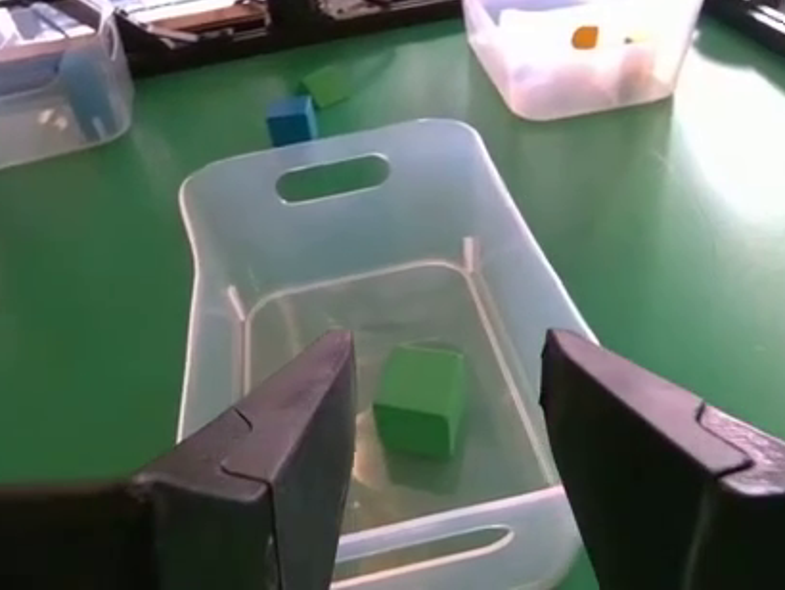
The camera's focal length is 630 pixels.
Input: Are the parallel jaws to the left of the blue block seen at <290, 117>?
Output: Nope
Input: Moving forward 20 in, would the gripper's fingertips stop short of the blue block seen at <290, 117>?
Output: Nope
